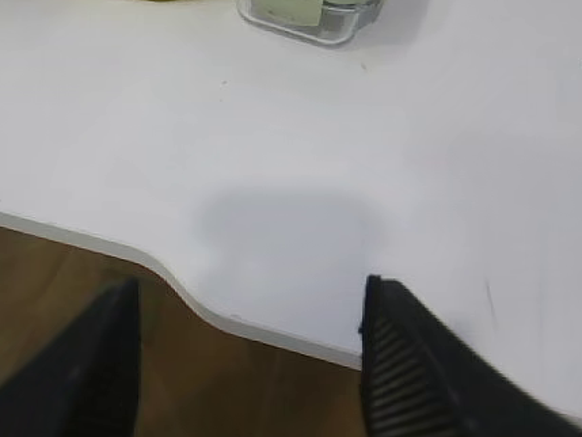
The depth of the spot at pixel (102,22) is 0.441 meters.
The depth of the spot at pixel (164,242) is 0.357 meters.
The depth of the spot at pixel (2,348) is 1.103 meters.
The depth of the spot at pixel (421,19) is 0.472 meters.
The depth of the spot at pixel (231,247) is 0.359 meters.
